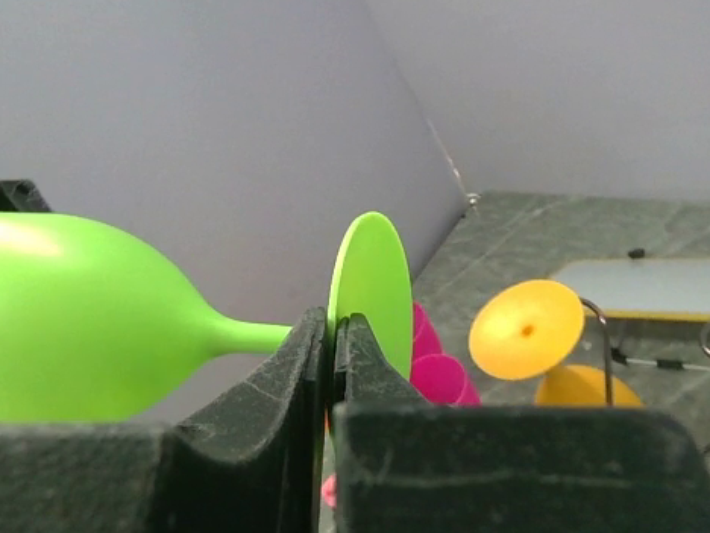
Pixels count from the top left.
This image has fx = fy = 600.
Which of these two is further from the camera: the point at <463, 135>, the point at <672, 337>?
the point at <463, 135>
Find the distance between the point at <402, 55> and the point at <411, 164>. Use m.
0.18 metres
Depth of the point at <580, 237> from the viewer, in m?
0.88 metres
